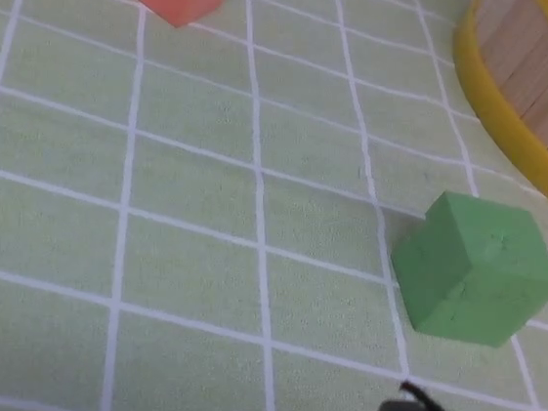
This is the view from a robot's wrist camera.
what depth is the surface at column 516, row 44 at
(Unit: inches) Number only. 16
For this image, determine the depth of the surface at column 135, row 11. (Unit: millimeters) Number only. 354
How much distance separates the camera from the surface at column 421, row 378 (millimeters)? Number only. 282
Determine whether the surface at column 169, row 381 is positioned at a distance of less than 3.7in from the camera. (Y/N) N
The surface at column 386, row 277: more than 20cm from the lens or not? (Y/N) Y
